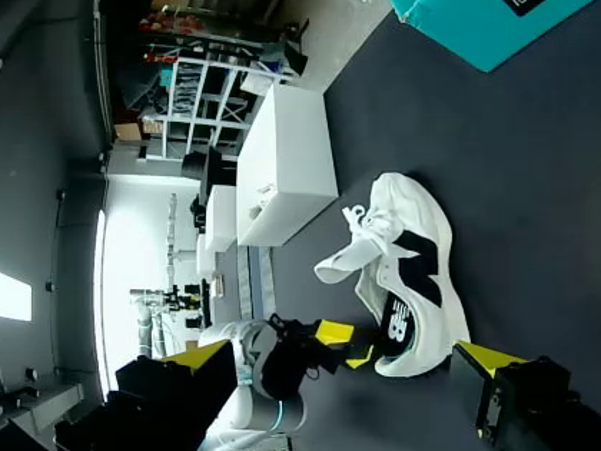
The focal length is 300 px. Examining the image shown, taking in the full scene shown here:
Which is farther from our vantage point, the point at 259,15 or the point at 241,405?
the point at 259,15

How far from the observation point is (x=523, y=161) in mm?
266

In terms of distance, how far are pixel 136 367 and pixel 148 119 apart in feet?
14.92

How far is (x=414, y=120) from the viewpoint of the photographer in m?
0.44

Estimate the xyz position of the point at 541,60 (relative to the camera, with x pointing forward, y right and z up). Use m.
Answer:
(0.226, 0.271, 0.201)

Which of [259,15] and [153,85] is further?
[259,15]

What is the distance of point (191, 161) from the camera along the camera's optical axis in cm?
469.7

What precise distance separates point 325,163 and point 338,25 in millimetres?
2498

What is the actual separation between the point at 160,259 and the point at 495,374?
4.96 metres

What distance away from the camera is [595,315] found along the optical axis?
0.17 meters

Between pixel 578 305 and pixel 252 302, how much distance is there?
126.4 cm

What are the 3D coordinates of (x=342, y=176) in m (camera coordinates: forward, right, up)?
(0.632, 0.089, 0.104)

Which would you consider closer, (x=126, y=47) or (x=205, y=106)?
(x=126, y=47)

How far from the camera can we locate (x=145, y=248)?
14.483ft

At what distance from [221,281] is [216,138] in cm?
315.1

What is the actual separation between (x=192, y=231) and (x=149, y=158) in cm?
158.8

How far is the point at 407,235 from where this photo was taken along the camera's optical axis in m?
0.37

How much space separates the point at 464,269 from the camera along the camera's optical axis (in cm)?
34.0

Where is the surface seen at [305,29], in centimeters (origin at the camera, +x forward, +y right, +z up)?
(314.1, -2.3, 241.0)

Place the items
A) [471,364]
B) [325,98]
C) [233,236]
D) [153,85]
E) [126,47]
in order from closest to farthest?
1. [471,364]
2. [325,98]
3. [233,236]
4. [126,47]
5. [153,85]

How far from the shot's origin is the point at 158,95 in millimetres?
3317

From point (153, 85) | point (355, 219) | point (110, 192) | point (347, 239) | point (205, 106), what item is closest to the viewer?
point (355, 219)

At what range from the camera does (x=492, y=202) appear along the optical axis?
0.30m
